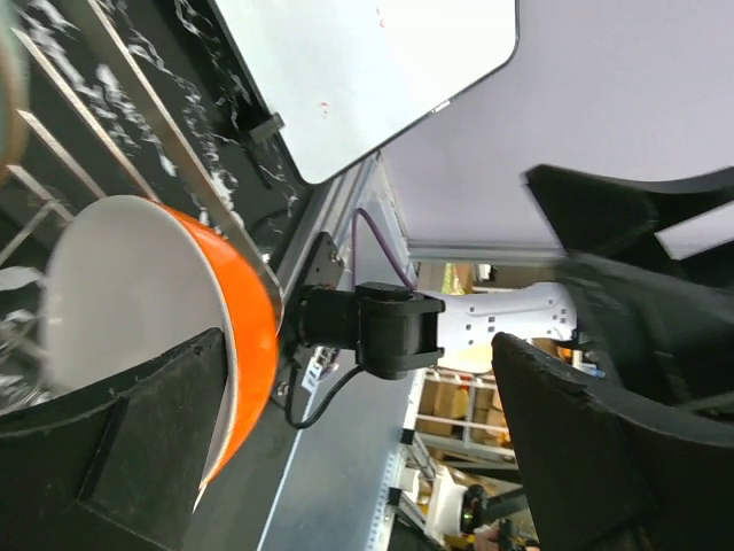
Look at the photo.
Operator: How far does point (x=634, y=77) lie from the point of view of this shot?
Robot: 19.9 in, roughly.
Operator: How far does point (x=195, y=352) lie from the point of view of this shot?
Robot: 4.6 in, roughly.
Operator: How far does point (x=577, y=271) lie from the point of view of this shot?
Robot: 6.9 in, roughly.
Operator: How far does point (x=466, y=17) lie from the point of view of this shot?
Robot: 17.3 in, roughly.
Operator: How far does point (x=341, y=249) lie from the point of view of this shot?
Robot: 22.7 in, roughly.
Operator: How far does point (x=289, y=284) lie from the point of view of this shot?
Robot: 18.5 in, roughly.
